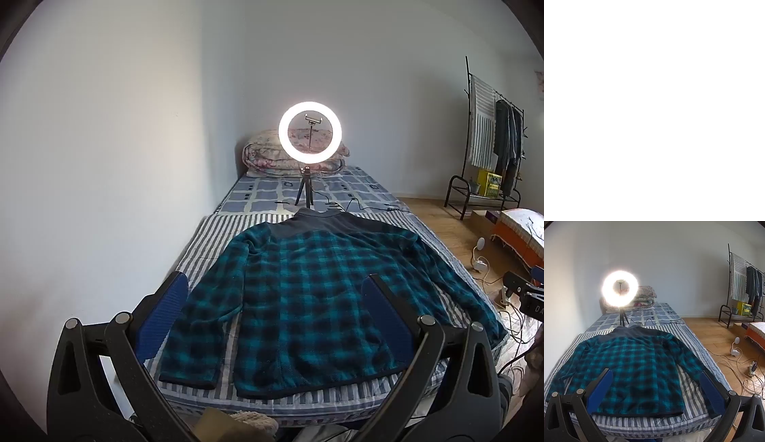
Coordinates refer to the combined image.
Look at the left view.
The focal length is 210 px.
Query: Give me the range from the camera to the striped bed cover at [211, 245].
Result: roughly 0.71 m
Query: For this image, determine the depth of the folded quilt at [266, 156].
Result: roughly 1.44 m
Query: Guess how far the spot at pixel [309, 42] is from the lens.
Result: roughly 1.37 m
Query: Identify whichever of the spot at pixel [435, 206] and the spot at pixel [361, 76] lies farther from the camera.
Result: the spot at pixel [435, 206]
Query: Tell me how far into the scene the spot at pixel [226, 278] sits, measured from the camera.
Result: roughly 0.54 m
Query: What distance separates the folded quilt at [266, 156] from the striped bed cover at [211, 245]?
Result: roughly 0.91 m
Query: Camera-to-spot at pixel [350, 131] range?
Result: roughly 1.74 m
